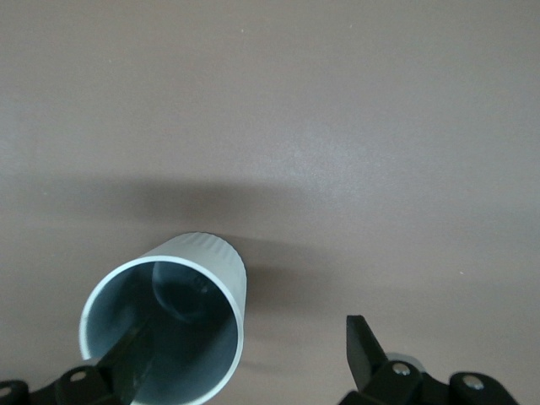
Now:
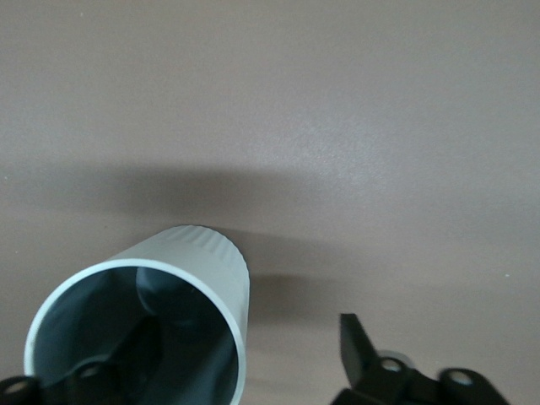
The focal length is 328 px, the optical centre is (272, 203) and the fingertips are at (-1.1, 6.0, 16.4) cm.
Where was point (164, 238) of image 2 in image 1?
[178, 242]
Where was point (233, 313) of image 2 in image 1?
[238, 306]
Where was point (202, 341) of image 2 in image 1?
[206, 329]
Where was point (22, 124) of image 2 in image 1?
[59, 149]
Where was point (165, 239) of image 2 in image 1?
[179, 243]
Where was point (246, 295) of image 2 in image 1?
[244, 291]
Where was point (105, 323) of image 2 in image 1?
[131, 310]
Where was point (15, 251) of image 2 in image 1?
[51, 255]
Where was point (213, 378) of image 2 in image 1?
[213, 361]
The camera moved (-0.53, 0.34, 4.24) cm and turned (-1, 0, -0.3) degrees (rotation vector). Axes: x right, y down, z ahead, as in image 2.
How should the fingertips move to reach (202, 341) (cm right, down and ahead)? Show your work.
Same point in image 1: (206, 329)
Lens distortion: small
Without the rotation = (206, 329) rotated by (1, 0, 0.3) degrees = (206, 322)
Disparity in y = 322 - 341 = -19 px
Pixels from centre = 322 - 203 = 119 px
Depth = (focal length · move down - pixels from centre · move ahead) / disparity = (328 · 0.34 - 119 · 4.24) / (-19) = (111.52 - 504.56) / (-19) = -393.04 / (-19) = 20.7 cm
Right of the camera = (x - centre x) · depth / focal length = (202 - 272) · 20.7 / 328 = -4.4 cm
Down from the camera = (y - centre y) · depth / focal length = (341 - 203) · 20.7 / 328 = 8.7 cm
From the fingertips = (right, down, depth) - fingertips = (-4.4, 8.7, 20.7) - (-1.1, 6.0, 16.4) = (-3.3, 2.7, 4.3) cm
Is that point where the fingertips would close? no
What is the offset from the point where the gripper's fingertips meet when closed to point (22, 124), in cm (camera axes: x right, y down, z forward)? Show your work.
Same point in image 1: (59, 149)
Lens distortion: small
Without the rotation = (59, 149) rotated by (1, 0, 0.3) degrees = (59, 142)
Disparity in x = 59 - 22 = 37 px
Pixels from centre = 59 - 272 = -213 px
Depth = (focal length · move right - pixels from centre · move ahead) / disparity = (328 · (-0.53) - (-213) · 4.24) / 37 = (-173.84 - (-903.12)) / 37 = 729.28 / 37 = 19.7 cm
Right of the camera ≈ -15.2 cm
Down from the camera ≈ -4.8 cm
From the fingertips = (right, down, depth) - fingertips = (-15.2, -4.8, 19.7) - (-1.1, 6.0, 16.4) = (-14.1, -10.8, 3.3) cm
Is that point where the fingertips would close? no
